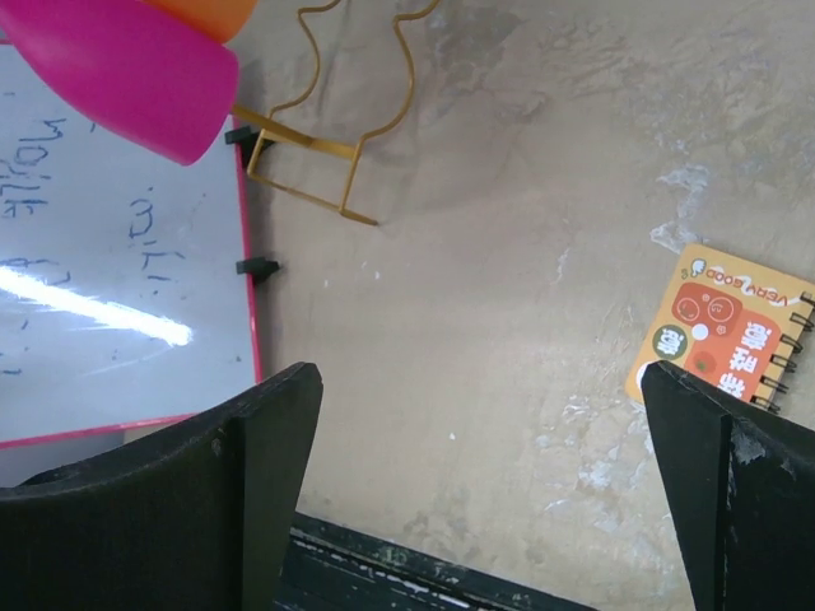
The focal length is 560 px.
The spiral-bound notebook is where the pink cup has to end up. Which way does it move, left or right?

right

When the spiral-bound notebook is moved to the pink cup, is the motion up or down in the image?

up

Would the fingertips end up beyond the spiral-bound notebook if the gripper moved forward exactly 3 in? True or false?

False

